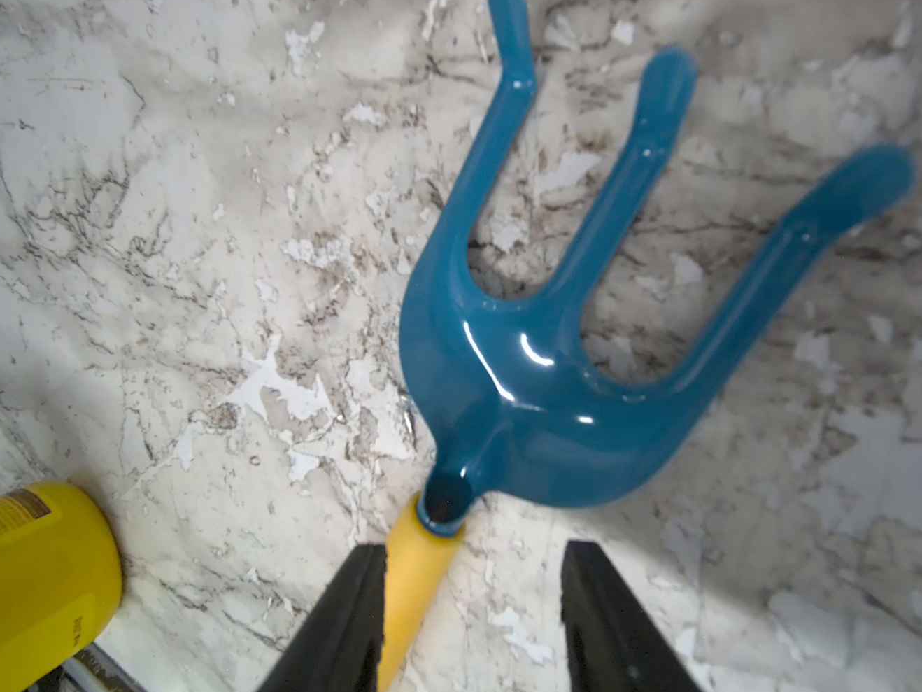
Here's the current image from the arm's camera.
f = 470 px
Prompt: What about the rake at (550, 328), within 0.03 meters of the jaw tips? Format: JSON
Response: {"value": false}

